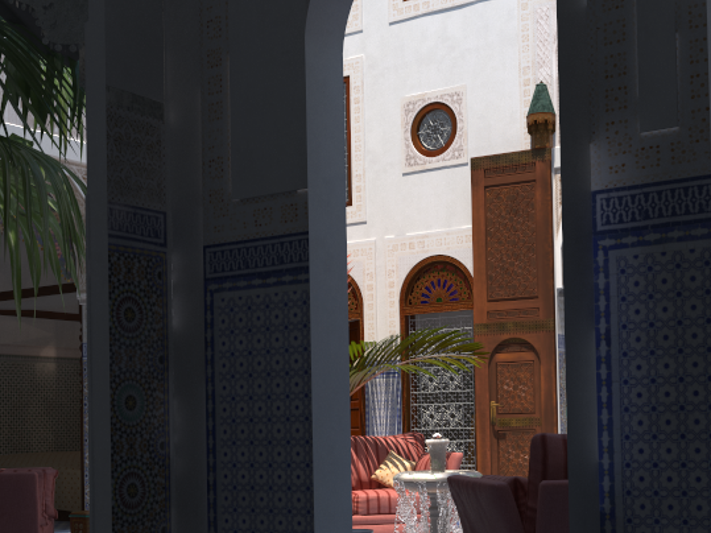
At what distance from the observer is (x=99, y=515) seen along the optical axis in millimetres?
2848

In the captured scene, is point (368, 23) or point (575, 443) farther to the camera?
point (368, 23)

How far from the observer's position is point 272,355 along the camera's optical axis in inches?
116

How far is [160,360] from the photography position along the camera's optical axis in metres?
3.13

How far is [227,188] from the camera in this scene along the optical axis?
309 cm

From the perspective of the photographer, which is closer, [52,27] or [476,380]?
[52,27]

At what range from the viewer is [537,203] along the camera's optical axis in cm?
767

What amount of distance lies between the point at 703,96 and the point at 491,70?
5.81m

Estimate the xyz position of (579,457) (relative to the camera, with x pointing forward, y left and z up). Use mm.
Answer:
(2318, -459, -389)

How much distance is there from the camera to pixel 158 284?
3.16 meters

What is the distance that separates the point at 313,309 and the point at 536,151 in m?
5.24

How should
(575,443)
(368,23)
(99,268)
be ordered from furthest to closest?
(368,23) > (99,268) > (575,443)

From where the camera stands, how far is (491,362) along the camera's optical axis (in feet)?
25.3

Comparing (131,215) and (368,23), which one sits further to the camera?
(368,23)

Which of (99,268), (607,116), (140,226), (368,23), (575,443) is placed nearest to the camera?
(575,443)

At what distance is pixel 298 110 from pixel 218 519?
1071 mm

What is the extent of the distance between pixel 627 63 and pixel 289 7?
0.95 m

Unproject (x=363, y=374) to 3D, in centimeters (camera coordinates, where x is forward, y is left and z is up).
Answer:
(718, -5, -67)

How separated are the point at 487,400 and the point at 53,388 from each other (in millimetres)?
4578

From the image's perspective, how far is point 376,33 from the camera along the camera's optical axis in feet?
28.5

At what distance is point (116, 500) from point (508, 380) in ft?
16.3

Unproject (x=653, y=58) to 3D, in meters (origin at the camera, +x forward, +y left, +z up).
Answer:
(2.41, -0.62, 0.43)

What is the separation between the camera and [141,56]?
3.21 metres
